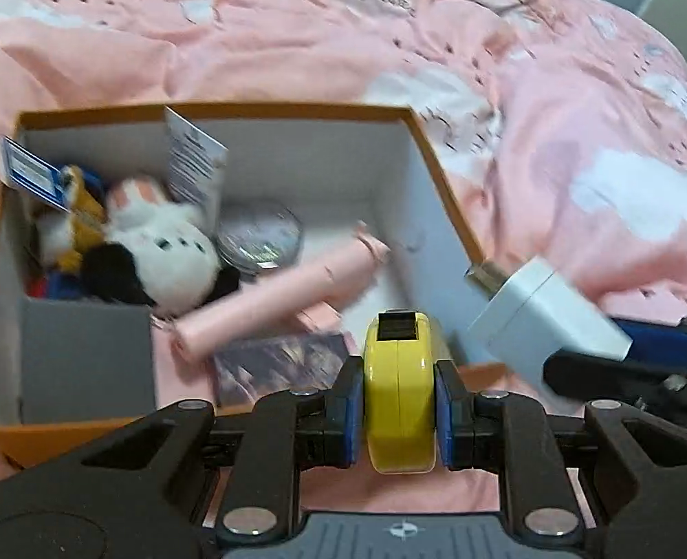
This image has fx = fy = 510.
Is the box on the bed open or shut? The box is open, with its contents showing.
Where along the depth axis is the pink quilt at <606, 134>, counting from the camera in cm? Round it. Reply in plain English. Approximately 48 cm.
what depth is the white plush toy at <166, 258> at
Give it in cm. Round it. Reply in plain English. 32 cm from the camera.
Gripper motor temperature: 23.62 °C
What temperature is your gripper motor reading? 23.62 °C
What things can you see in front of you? I can see an open box holding plush toys, a pink roll and other small items, plus a yellow object, a white plug-like object and a pink bedspread.
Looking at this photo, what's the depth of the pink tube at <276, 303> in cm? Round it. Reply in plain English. Somewhere near 34 cm.
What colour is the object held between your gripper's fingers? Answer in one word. Yellow
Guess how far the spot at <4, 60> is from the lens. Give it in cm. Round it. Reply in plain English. Its depth is about 33 cm.
